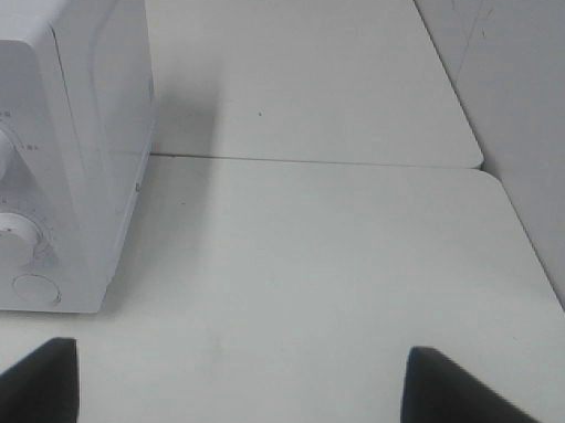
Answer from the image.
If grasping right here misses the timer knob at (10, 238), was the gripper too far to the right or left in the camera view?
A. left
B. right
Answer:
B
Would tapping the microwave at (24, 91) from the right move it closer to the middle of the image?
A. yes
B. no
Answer:
B
If you push the timer knob at (10, 238) toward the centre of the photo, on which side of it are you, right or left?
A. left
B. right
Answer:
A
